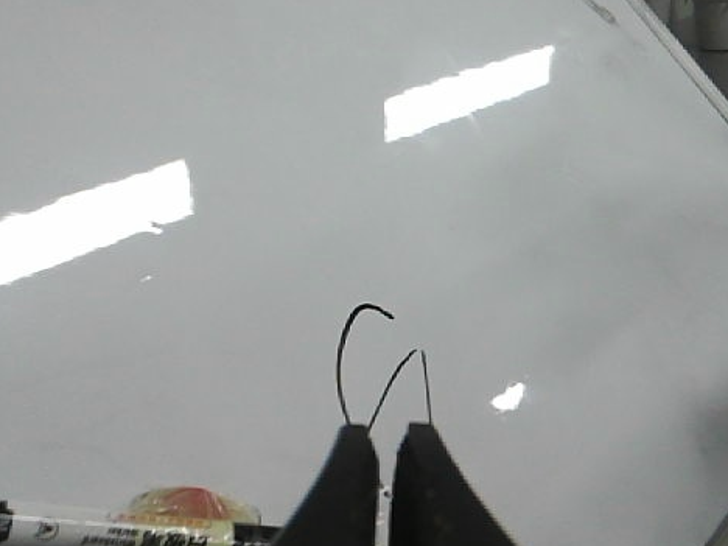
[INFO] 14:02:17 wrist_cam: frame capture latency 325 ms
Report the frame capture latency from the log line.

325 ms

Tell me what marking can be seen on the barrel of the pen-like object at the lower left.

Dark printed writing

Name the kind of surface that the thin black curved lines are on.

A glossy white surface

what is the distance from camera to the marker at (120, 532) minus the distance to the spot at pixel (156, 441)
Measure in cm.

-4.4

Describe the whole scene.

A shiny, pale surface fills most of the view, with bright light reflections and a few thin dark strokes on it. Two dark gripper fingers reach in from the bottom. A marker with printed writing and a red and yellow item lie near the lower left.

